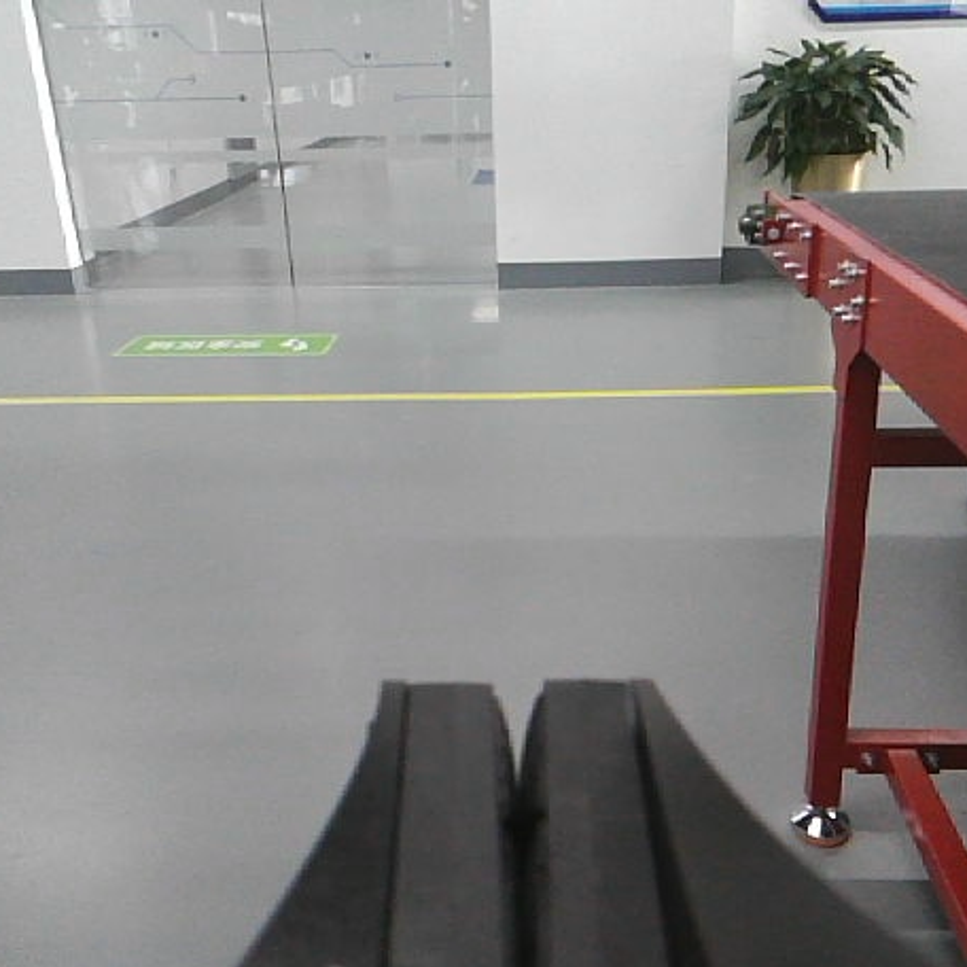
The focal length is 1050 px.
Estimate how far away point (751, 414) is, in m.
2.852
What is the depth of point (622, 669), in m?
1.753
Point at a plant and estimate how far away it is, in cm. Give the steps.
Location: (828, 100)
Endpoints: (825, 43), (825, 153)
Apparent size = 153 - 43 = 110 px
Real size: about 41.8 cm
Distance from the camera = focal length * real size / apparent size = 1050 * 41.8 / 110 = 399.0 cm
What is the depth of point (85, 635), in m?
1.898
